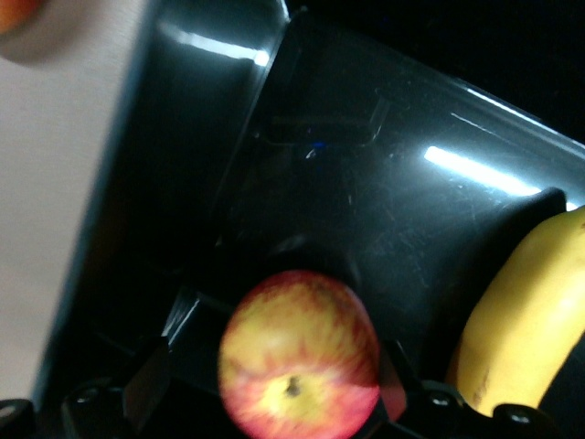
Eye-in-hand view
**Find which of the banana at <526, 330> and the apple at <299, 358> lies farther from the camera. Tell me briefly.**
Probably the banana.

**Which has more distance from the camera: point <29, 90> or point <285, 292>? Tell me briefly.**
Point <29, 90>.

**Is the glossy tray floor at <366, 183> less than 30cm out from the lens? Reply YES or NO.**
YES

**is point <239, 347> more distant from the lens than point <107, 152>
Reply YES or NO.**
NO

